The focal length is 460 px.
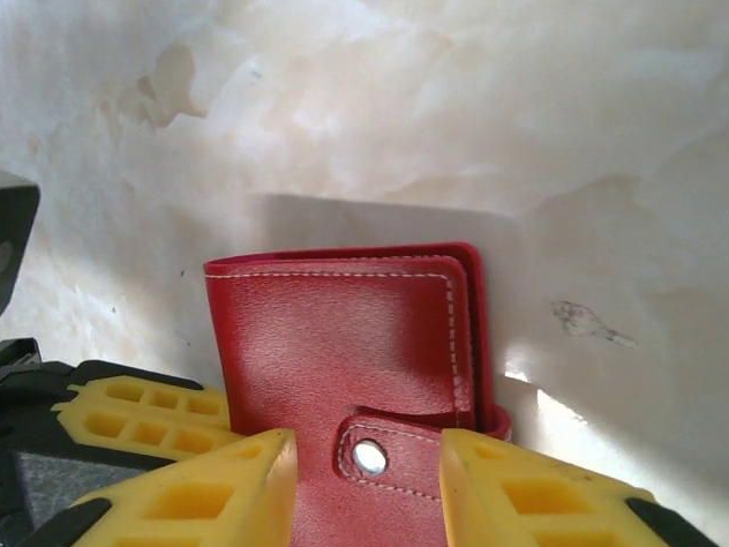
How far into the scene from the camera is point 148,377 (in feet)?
0.492

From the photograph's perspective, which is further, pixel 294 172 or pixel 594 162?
pixel 294 172

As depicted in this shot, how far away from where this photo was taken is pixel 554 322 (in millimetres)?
99

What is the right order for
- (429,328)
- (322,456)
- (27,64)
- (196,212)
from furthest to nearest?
(27,64) → (196,212) → (322,456) → (429,328)

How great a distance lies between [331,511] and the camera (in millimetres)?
127

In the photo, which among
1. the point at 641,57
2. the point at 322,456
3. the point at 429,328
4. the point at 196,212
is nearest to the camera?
the point at 641,57

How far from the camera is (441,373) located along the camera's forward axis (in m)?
0.103

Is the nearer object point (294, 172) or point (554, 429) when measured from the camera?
point (554, 429)

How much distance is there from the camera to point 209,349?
7.42 inches

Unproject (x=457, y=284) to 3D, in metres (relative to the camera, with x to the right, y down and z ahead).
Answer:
(0.020, 0.002, 0.097)

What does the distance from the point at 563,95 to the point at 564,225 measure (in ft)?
0.084

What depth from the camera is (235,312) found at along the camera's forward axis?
0.412 feet

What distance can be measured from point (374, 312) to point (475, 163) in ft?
0.135

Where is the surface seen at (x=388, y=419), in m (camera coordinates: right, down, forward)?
(0.006, 0.036, 0.111)

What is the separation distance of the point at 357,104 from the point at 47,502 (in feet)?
0.404

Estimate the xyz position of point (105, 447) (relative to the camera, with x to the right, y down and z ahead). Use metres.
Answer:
(-0.065, 0.044, 0.113)

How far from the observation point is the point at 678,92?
7.8 centimetres

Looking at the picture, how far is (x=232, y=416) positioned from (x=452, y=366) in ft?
0.237

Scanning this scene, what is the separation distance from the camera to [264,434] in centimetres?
8.6

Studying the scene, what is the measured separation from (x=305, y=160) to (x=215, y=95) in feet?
0.152

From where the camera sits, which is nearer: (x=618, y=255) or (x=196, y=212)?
(x=618, y=255)

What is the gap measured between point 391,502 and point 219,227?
0.109m

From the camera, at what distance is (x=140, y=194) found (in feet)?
0.646
